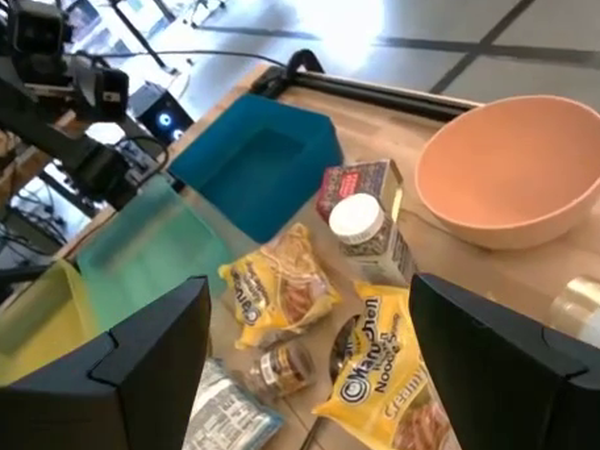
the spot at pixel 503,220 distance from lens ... 40.5 centimeters.
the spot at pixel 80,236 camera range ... 84.8 centimeters.
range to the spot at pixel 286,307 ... 42.5 centimeters.
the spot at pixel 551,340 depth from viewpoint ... 7.2 centimeters.
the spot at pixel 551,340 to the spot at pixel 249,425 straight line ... 34.7 centimeters.
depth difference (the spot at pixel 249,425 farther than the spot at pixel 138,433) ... 30.6 centimeters.
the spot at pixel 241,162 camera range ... 72.0 centimeters.
